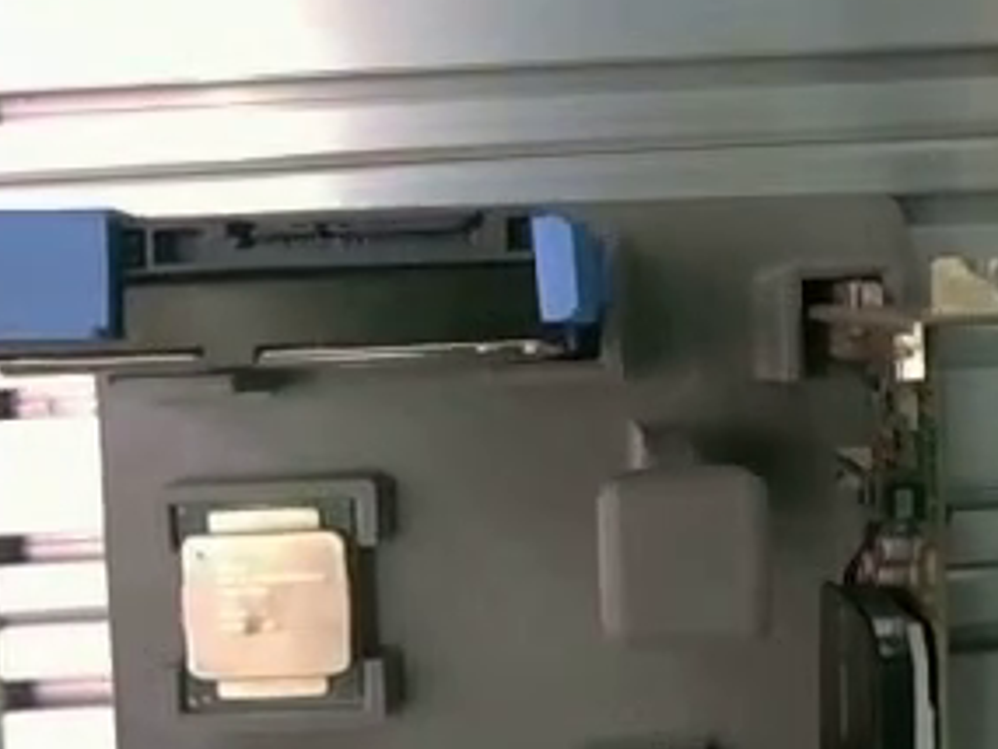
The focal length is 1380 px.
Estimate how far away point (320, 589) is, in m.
0.36
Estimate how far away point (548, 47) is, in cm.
37.7
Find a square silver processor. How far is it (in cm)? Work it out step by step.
Location: (267, 610)
Endpoints: (263, 513), (272, 698)
Size in the image = sqrt((272 - 263)^2 + (698 - 513)^2) = 185 px
Actual size ≈ 4.9 cm
Depth = focal length * actual size / size in the image = 1380 * 4.9 / 185 = 36.6 cm
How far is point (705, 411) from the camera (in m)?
0.37
